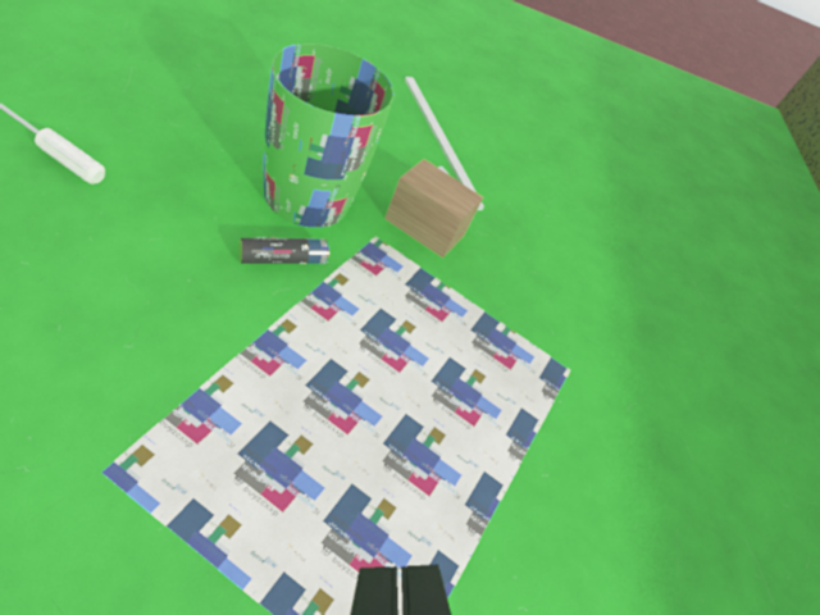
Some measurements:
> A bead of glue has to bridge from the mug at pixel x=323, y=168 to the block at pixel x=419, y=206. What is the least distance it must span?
0.030 meters
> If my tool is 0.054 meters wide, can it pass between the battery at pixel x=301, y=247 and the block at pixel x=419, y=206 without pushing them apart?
Yes
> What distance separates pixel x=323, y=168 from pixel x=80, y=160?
0.194 meters
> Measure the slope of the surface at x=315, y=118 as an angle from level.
90°
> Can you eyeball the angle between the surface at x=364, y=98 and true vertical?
2°
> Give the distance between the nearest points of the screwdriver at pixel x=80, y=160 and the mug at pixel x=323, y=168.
0.126 meters
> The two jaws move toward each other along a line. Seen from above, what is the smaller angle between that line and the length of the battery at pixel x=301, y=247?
14°
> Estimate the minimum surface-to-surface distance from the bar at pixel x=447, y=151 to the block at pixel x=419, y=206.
0.044 meters
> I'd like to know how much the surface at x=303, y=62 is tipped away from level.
89°
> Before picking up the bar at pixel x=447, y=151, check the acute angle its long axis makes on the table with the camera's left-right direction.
71°
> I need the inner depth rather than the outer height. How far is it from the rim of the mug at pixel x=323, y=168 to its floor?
0.116 meters
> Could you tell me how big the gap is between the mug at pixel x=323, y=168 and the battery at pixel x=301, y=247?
0.026 meters
